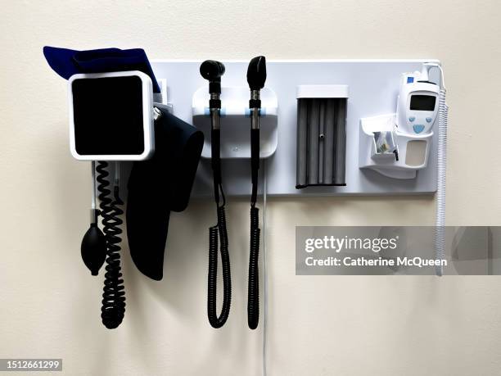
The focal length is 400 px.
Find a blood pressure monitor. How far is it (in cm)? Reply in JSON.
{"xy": [111, 116], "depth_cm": 73.5}
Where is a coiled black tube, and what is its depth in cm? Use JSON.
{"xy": [112, 251], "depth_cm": 82.6}
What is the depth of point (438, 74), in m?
0.878
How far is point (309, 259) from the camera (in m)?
0.927
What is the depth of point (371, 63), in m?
0.877
